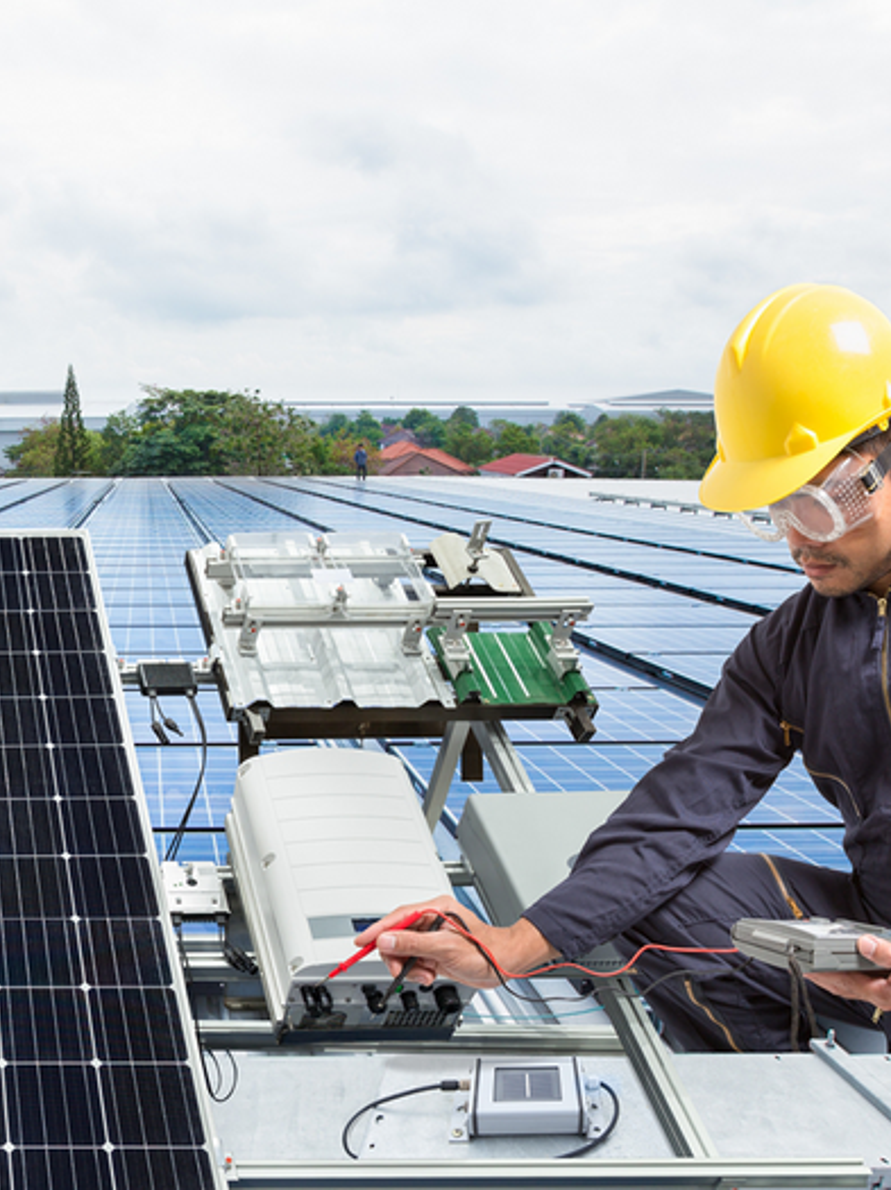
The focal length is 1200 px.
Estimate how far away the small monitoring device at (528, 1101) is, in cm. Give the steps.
Edges: (471, 1097), (583, 1097)
Real span ≈ 18.2 cm
Span in the image = 583 - 471 = 112 px
Distance from the camera = focal length · real span / span in the image = 1200 · 18.2 / 112 = 195.0 cm
